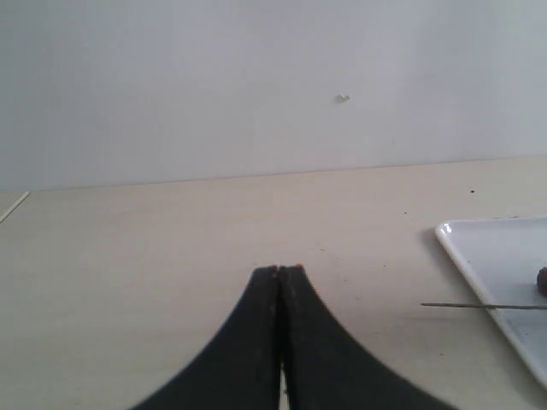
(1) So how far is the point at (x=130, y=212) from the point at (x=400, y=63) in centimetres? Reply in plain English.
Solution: It comes to 46.1 cm.
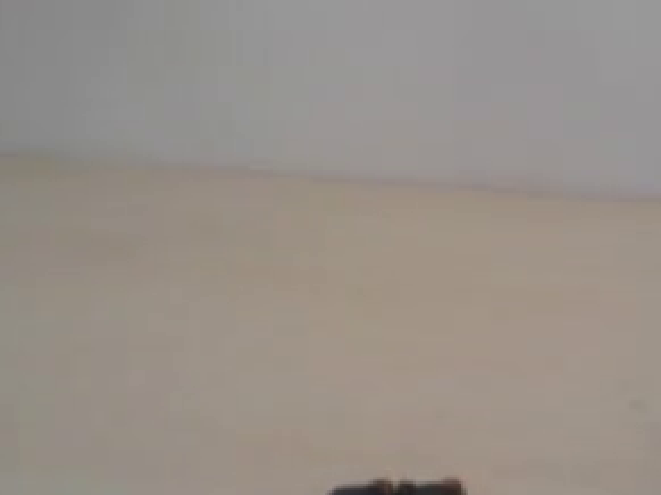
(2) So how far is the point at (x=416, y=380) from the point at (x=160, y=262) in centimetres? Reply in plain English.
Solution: It comes to 17.2 cm.
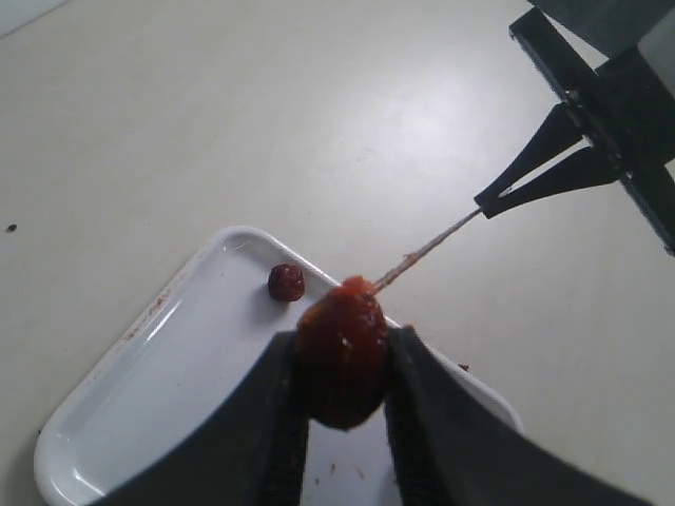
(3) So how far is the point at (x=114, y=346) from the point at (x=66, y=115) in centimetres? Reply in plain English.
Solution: It comes to 17.2 cm.
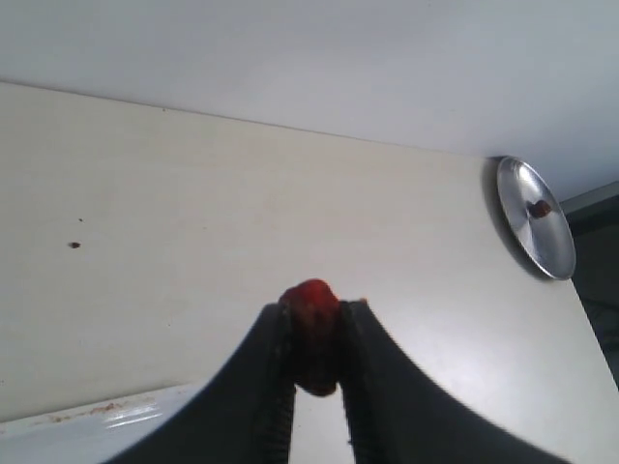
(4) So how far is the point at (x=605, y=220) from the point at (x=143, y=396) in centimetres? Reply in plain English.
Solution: It comes to 224.5 cm.
